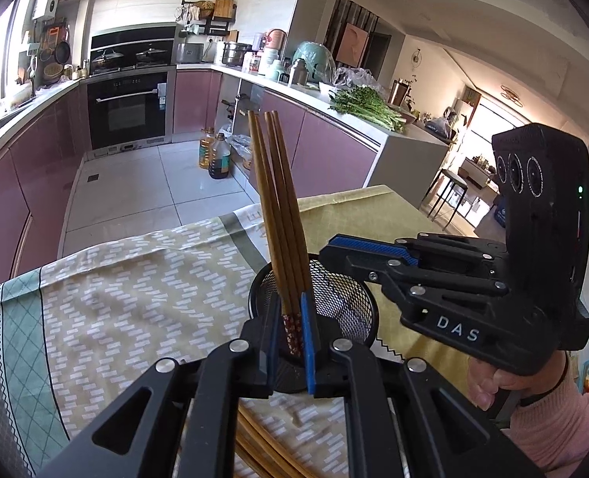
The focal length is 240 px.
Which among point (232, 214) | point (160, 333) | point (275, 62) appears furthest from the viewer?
point (275, 62)

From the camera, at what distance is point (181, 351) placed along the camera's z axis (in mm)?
190

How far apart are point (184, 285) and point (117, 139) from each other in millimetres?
2271

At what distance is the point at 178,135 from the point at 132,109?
22.56 inches

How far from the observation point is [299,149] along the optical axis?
41.56 inches

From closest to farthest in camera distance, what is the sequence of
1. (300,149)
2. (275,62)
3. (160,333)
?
(160,333) → (300,149) → (275,62)

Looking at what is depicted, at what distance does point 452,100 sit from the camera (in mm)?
4706

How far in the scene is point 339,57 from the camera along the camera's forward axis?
2.81m

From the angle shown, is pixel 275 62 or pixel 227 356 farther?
pixel 275 62

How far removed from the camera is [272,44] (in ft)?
4.28

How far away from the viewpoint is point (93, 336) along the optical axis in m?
0.16

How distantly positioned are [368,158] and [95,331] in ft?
2.70

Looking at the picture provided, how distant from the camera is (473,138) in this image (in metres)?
4.69

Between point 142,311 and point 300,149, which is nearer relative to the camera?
point 142,311

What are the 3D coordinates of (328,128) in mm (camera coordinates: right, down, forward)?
(131, -429, 863)

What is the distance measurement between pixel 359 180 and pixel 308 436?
78.9 centimetres

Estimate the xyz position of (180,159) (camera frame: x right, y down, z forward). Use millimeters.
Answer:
(-982, -689, 1843)

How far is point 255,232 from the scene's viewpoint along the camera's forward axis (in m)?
0.33

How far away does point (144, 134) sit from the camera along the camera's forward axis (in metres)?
1.80

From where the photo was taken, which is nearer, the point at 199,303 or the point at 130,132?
the point at 199,303

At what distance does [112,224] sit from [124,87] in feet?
4.12

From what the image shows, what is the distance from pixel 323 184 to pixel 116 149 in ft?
6.62

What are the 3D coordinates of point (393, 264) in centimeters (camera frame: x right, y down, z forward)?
(5.3, 1.3, 12.1)
